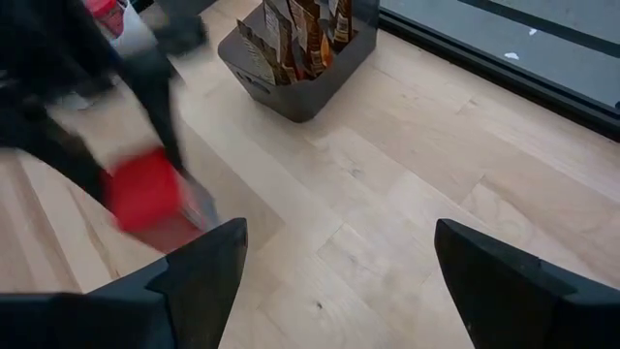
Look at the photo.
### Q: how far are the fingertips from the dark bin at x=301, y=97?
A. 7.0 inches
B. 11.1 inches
B

